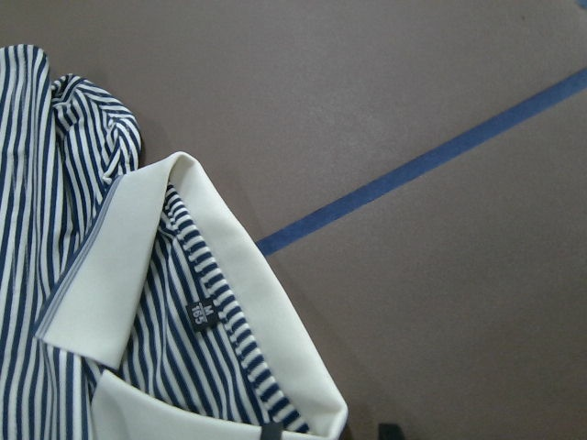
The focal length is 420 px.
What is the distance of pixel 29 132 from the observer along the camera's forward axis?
269 millimetres

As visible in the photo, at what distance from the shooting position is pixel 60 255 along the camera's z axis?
0.237 meters

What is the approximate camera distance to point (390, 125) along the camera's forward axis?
0.236 meters

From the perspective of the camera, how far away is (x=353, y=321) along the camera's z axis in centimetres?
19.4

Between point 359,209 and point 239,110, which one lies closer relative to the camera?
point 359,209

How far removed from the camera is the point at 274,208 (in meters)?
0.229

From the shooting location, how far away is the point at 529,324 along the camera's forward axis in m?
0.178

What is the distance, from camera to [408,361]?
0.182 metres

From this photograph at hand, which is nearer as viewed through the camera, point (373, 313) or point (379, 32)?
point (373, 313)

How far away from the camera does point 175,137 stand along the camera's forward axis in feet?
0.876

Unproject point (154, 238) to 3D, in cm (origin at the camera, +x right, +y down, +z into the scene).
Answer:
(-7.5, 1.1, 22.6)

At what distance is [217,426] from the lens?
0.567 feet

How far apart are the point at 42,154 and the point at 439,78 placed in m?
0.241

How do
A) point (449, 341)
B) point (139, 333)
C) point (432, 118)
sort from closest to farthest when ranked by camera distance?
point (449, 341) → point (139, 333) → point (432, 118)

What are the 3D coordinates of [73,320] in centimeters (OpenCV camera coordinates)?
(-10.9, 5.0, 20.8)

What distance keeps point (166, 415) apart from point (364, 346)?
9.1 cm

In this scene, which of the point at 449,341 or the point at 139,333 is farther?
the point at 139,333

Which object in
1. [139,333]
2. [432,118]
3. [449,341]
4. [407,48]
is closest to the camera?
[449,341]

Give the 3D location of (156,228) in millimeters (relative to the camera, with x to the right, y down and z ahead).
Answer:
(-73, 5, 225)

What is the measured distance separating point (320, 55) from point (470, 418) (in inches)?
8.56

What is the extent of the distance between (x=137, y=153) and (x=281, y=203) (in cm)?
9.7

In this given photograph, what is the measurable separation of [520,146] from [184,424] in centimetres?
20.6

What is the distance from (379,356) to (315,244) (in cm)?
6.1
